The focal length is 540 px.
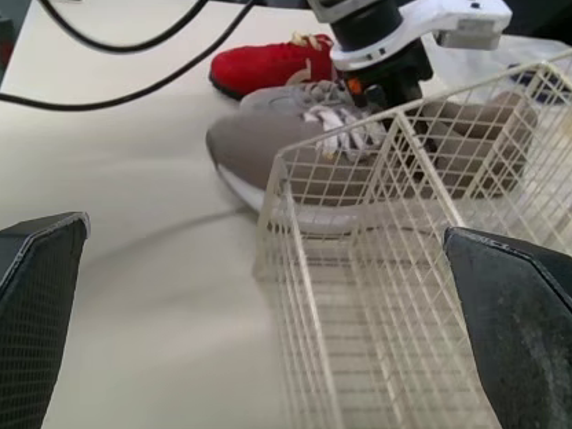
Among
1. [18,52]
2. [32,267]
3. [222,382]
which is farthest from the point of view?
[18,52]

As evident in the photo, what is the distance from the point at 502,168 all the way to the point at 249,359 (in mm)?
206

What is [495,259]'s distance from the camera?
88 millimetres

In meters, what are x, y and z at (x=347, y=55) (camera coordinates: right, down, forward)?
(0.043, -0.113, 0.387)

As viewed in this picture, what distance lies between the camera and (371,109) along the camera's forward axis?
16.24 inches

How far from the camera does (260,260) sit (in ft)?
1.184

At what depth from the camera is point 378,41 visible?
14.81 inches

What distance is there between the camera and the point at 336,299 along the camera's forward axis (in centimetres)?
36.0

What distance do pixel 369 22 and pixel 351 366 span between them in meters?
0.227

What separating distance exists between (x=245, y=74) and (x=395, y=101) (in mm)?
170

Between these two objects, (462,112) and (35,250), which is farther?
(462,112)

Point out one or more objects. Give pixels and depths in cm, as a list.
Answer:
- red shoe (275, 65): 51.0 cm

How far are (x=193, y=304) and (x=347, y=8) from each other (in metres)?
0.221

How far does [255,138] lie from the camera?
0.375 metres

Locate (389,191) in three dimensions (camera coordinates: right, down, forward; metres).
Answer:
(0.067, -0.015, 0.357)

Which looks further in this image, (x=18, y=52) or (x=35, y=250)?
(x=18, y=52)

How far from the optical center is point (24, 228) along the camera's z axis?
79 millimetres

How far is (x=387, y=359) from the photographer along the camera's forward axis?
0.333m
